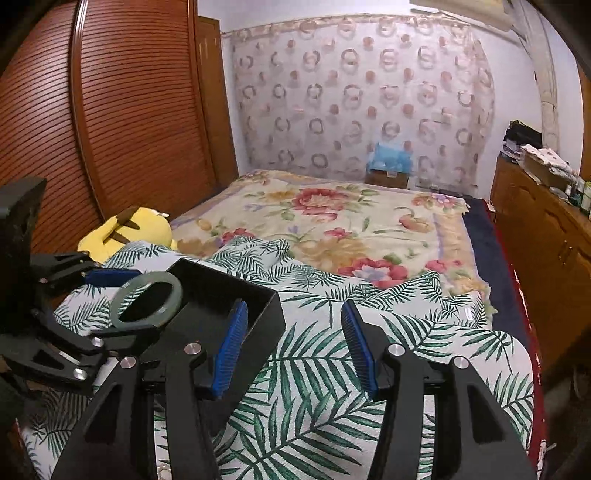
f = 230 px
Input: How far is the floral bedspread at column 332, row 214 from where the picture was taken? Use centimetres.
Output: 97.9 cm
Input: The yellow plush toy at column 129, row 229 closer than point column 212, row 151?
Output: yes
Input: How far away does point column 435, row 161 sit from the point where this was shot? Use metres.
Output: 1.506 m
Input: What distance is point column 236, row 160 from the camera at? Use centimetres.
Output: 216.0 cm
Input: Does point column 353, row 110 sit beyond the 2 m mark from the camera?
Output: no
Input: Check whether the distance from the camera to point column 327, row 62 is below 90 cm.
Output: no
